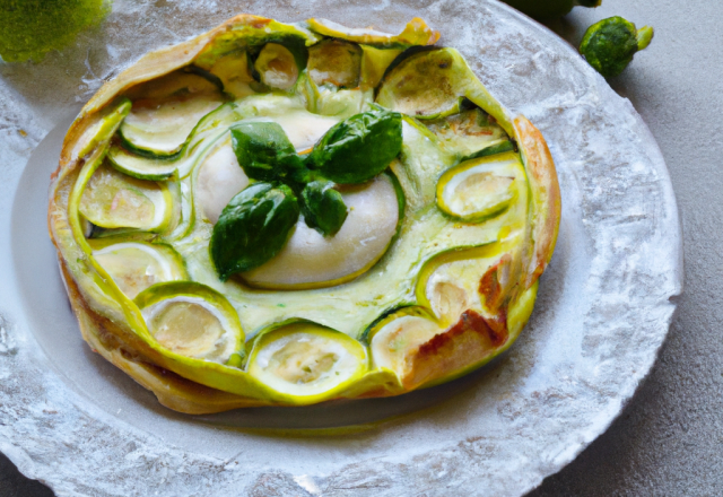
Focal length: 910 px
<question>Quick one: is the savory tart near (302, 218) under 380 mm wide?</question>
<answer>yes</answer>
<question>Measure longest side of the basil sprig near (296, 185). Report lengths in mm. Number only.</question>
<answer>72</answer>
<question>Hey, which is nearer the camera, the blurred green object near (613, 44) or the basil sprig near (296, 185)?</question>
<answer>basil sprig</answer>
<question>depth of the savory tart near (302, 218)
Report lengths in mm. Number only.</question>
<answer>290</answer>
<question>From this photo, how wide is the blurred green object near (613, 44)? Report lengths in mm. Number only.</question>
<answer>22</answer>
